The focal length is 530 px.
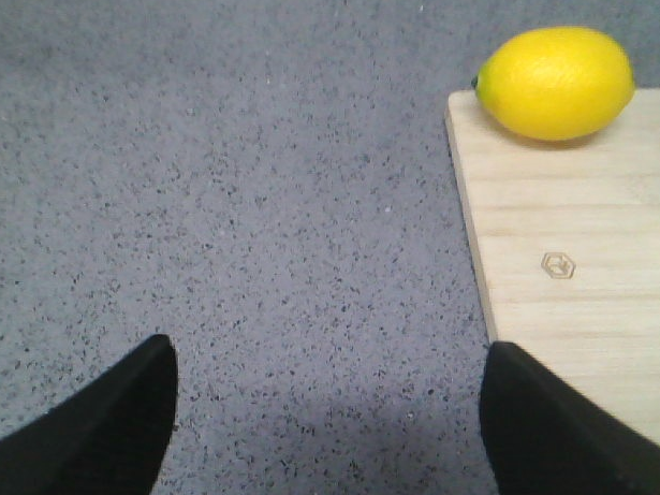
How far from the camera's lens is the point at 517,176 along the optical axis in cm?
31.7

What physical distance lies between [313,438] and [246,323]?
0.228 ft

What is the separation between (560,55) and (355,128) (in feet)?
0.441

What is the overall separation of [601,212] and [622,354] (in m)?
0.085

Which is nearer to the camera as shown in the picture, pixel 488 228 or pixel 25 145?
pixel 488 228

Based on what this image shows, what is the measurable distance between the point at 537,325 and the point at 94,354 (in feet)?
0.745

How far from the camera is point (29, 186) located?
1.107 ft

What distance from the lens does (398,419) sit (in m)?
0.263

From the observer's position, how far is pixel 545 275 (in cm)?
28.3

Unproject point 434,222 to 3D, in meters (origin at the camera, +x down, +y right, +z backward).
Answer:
(-0.015, 0.064, -0.323)

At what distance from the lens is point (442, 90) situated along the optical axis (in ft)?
1.255

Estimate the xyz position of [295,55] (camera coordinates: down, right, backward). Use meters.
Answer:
(-0.148, -0.026, -0.403)

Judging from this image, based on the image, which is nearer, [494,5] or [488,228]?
[488,228]

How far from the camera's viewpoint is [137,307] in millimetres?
294

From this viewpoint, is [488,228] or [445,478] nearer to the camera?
[445,478]

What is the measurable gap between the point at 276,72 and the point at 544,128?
197 millimetres

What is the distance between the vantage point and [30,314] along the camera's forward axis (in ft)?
0.961

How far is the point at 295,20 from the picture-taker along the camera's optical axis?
0.426 metres

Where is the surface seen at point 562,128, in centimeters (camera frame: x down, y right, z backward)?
(-6.8, 13.4, -30.2)

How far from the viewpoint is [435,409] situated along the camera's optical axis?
0.266m

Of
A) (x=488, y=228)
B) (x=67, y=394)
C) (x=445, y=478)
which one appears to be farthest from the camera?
(x=488, y=228)

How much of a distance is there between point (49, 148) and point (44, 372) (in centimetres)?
15.6

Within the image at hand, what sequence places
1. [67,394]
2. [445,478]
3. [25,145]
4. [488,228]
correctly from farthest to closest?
1. [25,145]
2. [488,228]
3. [67,394]
4. [445,478]
